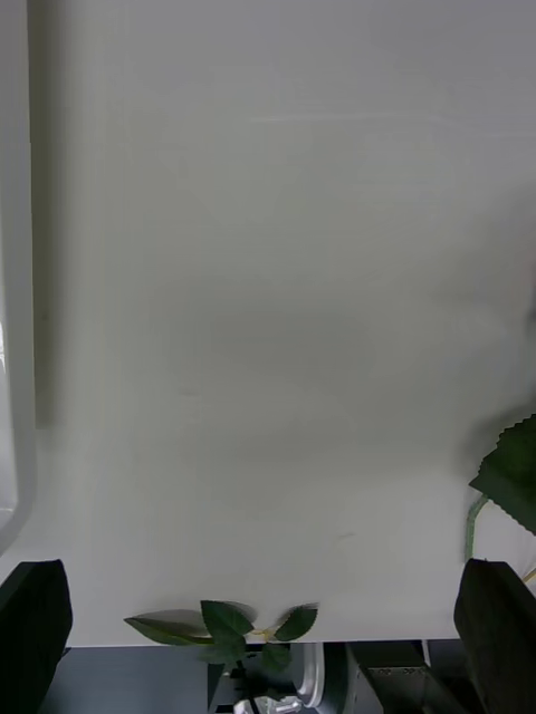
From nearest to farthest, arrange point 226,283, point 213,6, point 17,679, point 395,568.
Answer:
point 17,679
point 213,6
point 226,283
point 395,568

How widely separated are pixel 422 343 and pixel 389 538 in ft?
0.563

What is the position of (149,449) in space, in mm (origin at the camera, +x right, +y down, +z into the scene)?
(-71, 56, 268)

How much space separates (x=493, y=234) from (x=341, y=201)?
0.276 feet

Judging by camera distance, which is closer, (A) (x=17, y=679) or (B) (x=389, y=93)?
(A) (x=17, y=679)

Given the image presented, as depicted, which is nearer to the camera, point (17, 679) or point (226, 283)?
point (17, 679)

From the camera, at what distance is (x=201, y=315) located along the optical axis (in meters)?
0.228

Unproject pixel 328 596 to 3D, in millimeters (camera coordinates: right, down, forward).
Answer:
(53, 202, 368)

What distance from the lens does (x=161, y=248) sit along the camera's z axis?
8.23 inches

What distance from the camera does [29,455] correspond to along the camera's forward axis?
224mm

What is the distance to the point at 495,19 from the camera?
0.178 m

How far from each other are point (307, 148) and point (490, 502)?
11.40 inches

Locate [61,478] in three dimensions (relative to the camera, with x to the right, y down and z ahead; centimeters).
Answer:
(-12.7, 7.6, 27.2)

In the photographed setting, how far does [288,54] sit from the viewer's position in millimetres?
176

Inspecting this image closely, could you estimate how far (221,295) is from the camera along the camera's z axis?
22.4 centimetres

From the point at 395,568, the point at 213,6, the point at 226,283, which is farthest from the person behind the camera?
the point at 395,568

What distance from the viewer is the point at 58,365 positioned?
0.233 meters

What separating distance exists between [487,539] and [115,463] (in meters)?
0.298

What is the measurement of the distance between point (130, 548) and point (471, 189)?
0.311 m

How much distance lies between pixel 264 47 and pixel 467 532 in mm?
355

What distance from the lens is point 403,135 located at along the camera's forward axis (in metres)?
0.196

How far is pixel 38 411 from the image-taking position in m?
0.246

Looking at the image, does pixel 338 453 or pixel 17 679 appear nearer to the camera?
pixel 17 679
